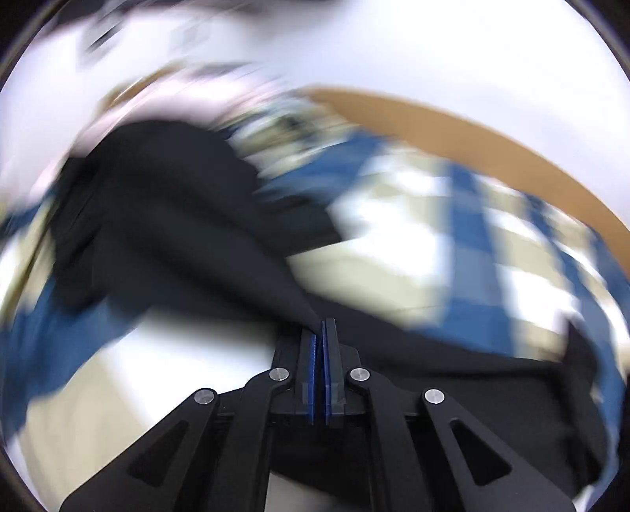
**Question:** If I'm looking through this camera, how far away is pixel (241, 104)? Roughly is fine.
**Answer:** 59cm

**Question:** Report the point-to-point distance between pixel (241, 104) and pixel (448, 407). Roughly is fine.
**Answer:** 80cm

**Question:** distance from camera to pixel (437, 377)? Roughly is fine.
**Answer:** 17cm

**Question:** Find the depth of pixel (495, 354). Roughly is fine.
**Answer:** 19cm

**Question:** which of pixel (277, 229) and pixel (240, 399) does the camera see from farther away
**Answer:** pixel (277, 229)

